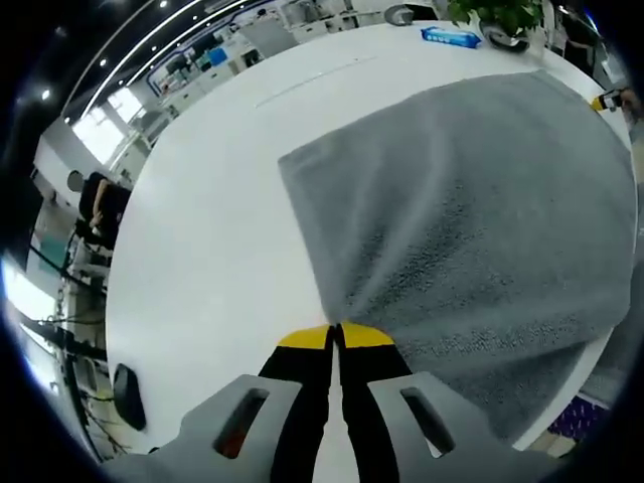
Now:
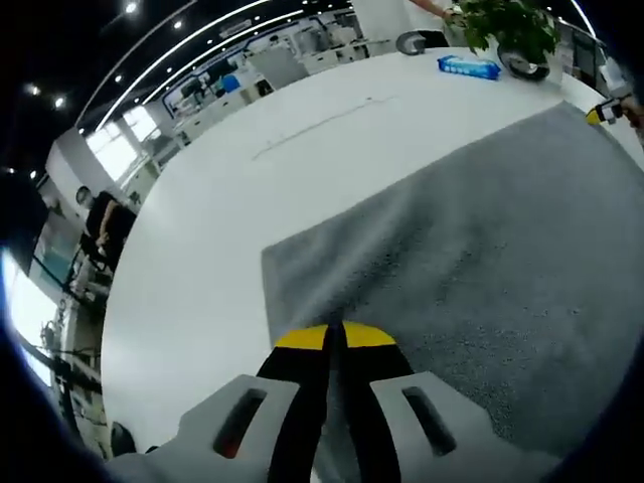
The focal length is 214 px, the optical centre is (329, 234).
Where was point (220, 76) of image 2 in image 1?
[206, 51]
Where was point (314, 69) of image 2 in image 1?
[303, 39]
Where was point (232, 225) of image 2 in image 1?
[246, 151]
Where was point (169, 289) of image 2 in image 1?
[184, 212]
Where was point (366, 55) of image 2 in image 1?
[356, 26]
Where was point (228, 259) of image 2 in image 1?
[244, 172]
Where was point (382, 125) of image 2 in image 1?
[369, 77]
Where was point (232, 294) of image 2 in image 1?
[250, 193]
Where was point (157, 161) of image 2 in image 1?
[146, 137]
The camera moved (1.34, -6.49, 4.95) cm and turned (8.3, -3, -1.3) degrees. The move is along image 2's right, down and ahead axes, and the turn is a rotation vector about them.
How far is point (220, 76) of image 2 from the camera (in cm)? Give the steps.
Same point in image 1: (206, 51)
Lens distortion: too large to triangulate
Depth ~ 349.3 cm
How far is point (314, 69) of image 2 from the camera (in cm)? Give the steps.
Same point in image 1: (303, 39)
Lens distortion: too large to triangulate
Depth ~ 189.1 cm
